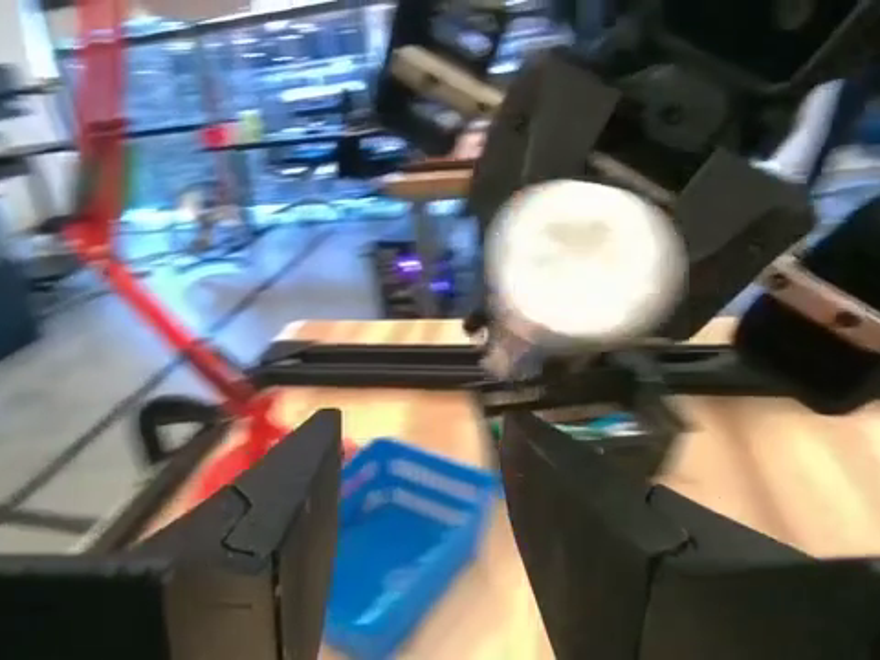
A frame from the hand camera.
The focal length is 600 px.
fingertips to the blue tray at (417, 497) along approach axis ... 29.4 centimeters.
